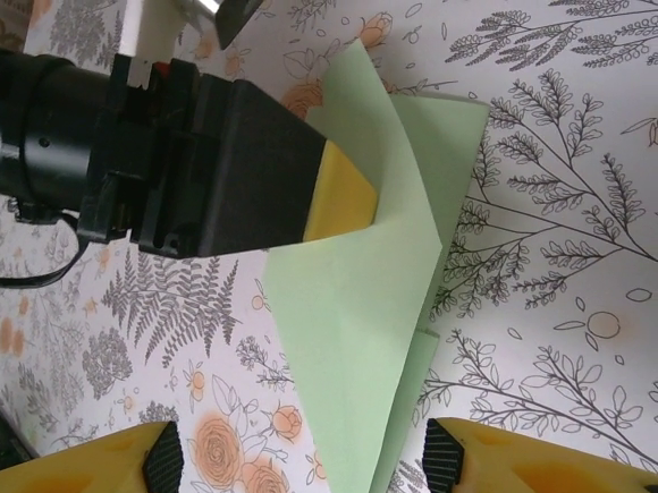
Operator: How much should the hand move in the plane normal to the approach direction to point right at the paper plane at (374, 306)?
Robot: Right by 0.032 m; down by 0.021 m.
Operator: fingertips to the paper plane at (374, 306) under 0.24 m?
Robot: Yep.
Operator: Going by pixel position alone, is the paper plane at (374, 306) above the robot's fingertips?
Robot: Yep.
